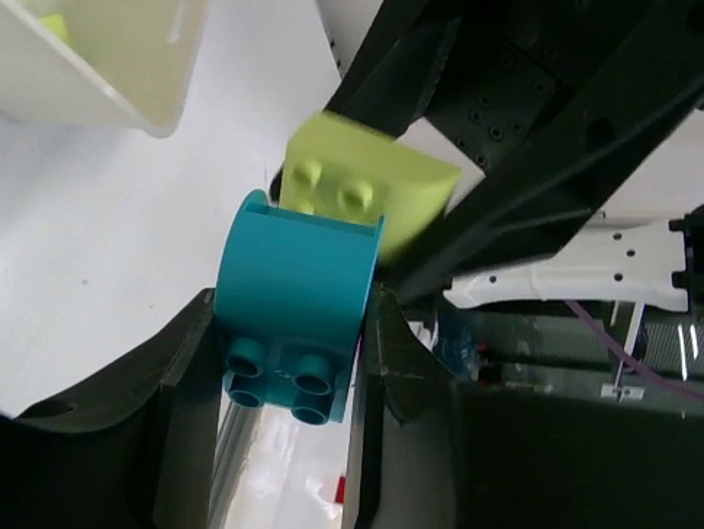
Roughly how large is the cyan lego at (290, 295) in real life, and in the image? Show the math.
Real span ~ 4.4 cm
Opposite edges: (268, 401), (308, 215)
Apparent span = sqrt((308 - 268)**2 + (401 - 215)**2) = 190 px
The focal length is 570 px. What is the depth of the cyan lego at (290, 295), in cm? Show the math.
Distance = focal length * real span / apparent span = 570 * 4.4 / 190 = 13.2 cm
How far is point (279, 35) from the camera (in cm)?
54.5
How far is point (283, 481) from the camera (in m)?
0.562
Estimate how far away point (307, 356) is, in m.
0.123
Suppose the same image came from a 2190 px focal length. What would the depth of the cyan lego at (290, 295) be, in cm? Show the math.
Distance = focal length * real span / apparent span = 2190 * 4.4 / 190 = 50.7 cm
